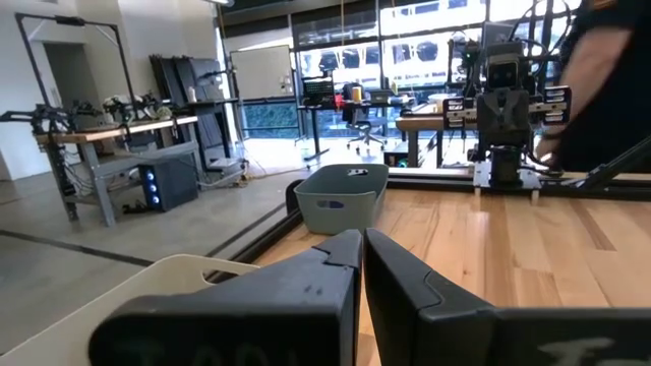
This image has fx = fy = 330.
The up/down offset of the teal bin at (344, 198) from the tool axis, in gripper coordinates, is 14 centimeters down.
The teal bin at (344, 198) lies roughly 41 centimeters from the fingertips.
